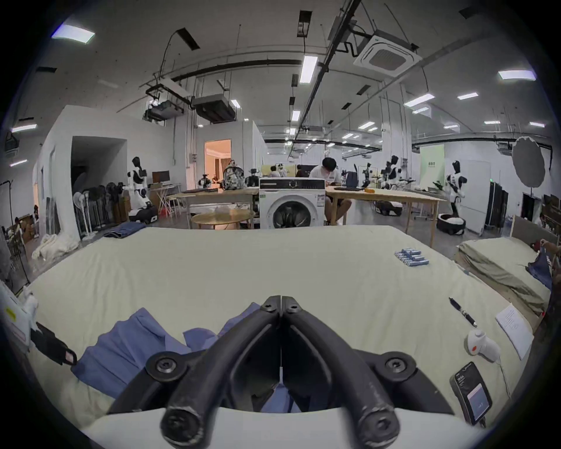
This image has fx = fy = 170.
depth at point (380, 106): 16.9 feet
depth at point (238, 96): 21.6 feet
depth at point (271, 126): 25.9 feet
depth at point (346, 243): 2.5 feet
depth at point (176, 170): 17.3 feet
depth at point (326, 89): 19.7 feet
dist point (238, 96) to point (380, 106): 22.1 feet
